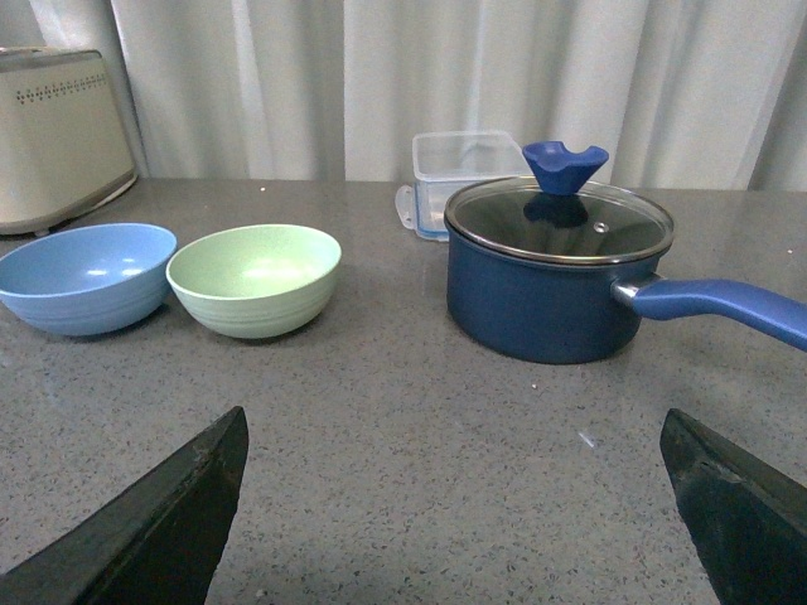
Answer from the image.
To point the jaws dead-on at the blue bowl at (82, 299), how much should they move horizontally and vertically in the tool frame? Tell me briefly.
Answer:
You'd move 9.3 in left and 4.0 in down.
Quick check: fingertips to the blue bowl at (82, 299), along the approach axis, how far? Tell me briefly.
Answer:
It's 9.1 in.
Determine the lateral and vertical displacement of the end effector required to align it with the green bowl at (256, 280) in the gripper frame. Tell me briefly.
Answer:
It's 5.5 in left and 5.2 in down.
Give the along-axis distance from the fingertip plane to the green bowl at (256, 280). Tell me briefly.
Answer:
12.8 in ahead.
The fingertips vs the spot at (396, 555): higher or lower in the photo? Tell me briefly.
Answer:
The fingertips are higher in the photo.
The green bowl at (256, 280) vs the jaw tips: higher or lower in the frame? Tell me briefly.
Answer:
The green bowl at (256, 280) is higher in the frame.
